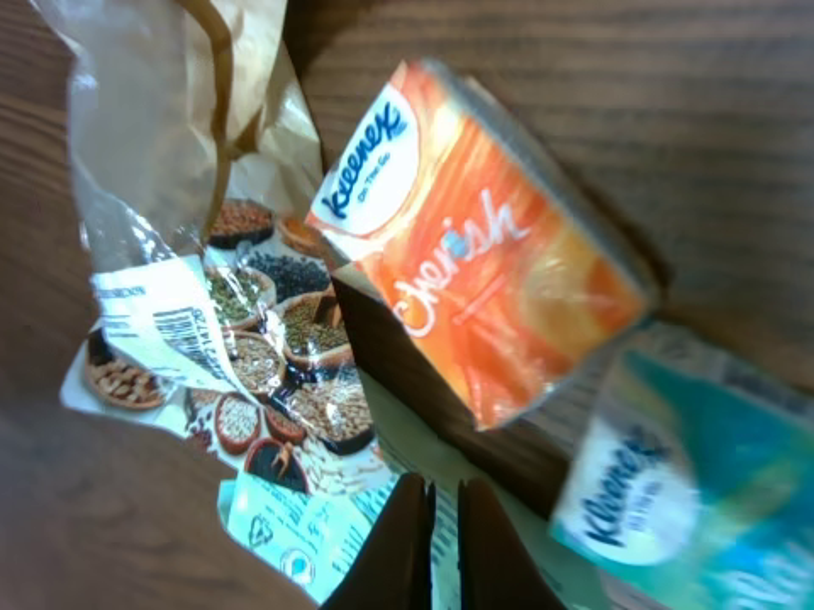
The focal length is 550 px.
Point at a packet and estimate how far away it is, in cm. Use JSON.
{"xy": [504, 271], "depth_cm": 11.5}
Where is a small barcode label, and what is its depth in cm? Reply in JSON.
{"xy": [180, 322], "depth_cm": 12.2}
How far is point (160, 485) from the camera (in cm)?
23.0
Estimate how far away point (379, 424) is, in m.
0.148
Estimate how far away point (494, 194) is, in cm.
11.3
